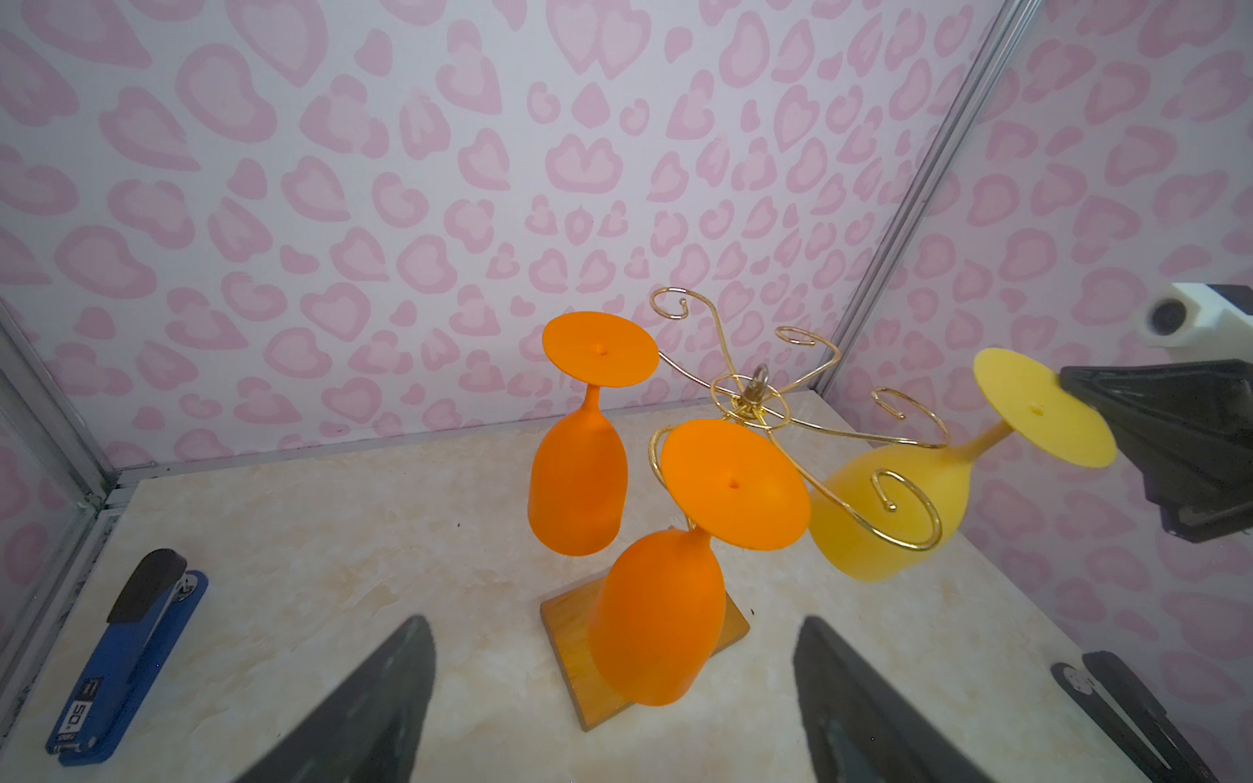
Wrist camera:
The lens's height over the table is fifty centimetres.
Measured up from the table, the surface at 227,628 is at zero centimetres.
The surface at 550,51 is forty-seven centimetres above the table.
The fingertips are forty centimetres off the table.
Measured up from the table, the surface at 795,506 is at thirty-four centimetres.
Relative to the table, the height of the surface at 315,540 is zero centimetres.
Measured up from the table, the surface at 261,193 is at thirty-two centimetres.
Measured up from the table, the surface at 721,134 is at forty-two centimetres.
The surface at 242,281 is twenty-two centimetres above the table.
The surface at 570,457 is twenty-six centimetres above the table.
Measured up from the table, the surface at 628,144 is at forty centimetres.
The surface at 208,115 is thirty-eight centimetres above the table.
